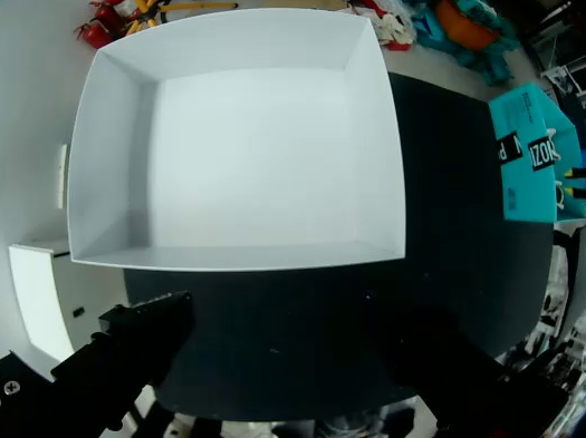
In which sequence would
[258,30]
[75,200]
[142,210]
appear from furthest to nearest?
[142,210], [258,30], [75,200]

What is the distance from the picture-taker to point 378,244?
0.896 ft

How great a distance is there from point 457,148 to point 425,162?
9.7 centimetres

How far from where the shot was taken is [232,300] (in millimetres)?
341

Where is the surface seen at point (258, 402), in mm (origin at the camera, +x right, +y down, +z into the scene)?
(-59, 358, 352)

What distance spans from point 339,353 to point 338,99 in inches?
16.84

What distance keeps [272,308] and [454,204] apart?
0.37m

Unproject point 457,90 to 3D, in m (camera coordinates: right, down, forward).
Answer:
(1.138, -0.854, 1.136)

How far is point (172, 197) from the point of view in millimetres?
328

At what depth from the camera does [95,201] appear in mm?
237

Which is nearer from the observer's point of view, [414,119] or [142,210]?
[142,210]

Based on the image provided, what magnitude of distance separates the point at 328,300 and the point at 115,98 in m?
0.47

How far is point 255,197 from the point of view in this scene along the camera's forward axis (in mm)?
338

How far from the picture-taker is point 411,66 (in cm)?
110.2

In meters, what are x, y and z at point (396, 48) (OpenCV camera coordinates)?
(0.666, -1.043, 1.071)

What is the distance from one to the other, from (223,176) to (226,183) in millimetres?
11

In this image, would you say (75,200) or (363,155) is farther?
(363,155)

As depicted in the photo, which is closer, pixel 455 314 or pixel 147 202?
pixel 147 202

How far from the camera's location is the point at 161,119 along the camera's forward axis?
321mm

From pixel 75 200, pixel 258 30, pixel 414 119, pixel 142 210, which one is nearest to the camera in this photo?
pixel 75 200

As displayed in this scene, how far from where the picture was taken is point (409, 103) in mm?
356

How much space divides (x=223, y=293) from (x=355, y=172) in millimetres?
274

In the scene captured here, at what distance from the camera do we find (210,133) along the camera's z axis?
1.079 ft
